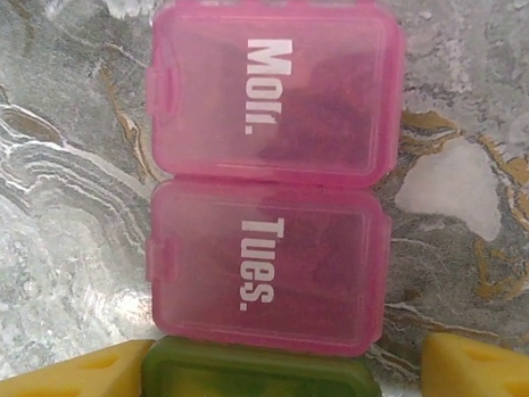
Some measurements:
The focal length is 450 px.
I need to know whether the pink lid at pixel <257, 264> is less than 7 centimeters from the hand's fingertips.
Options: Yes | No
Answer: Yes
